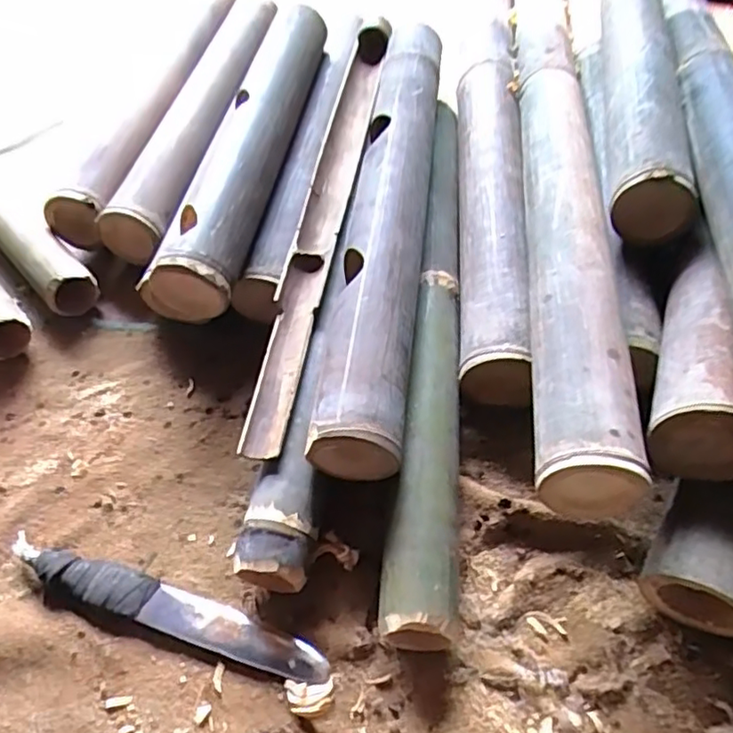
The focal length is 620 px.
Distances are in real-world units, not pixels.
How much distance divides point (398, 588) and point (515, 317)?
0.844 feet

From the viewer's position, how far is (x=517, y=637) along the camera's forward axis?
466 mm

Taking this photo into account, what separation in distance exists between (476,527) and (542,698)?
0.425 feet

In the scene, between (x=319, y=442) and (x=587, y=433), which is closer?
(x=587, y=433)

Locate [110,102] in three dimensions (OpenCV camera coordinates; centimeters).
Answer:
(-34.6, -35.7, 83.3)

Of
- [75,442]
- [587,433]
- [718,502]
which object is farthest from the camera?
[75,442]

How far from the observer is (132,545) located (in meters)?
0.530

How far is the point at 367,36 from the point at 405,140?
26.0 centimetres

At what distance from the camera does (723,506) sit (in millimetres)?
450

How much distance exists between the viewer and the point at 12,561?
20.78 inches

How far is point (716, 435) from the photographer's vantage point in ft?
1.418

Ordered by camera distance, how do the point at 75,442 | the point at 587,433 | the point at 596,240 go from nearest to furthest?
1. the point at 587,433
2. the point at 596,240
3. the point at 75,442

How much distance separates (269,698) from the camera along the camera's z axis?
17.97 inches

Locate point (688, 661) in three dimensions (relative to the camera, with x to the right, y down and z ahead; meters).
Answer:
(0.236, 0.216, 0.452)

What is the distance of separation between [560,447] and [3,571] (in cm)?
46.7

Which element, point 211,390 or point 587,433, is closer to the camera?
point 587,433

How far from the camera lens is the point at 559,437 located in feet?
1.369

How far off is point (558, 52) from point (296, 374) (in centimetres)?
54.1

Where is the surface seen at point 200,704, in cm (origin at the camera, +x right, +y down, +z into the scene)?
(-12.3, 25.2, 45.9)

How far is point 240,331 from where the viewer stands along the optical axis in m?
0.645

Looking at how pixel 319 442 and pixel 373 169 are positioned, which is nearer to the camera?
pixel 319 442

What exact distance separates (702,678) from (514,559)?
151 millimetres

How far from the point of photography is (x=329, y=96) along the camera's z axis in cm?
78.6
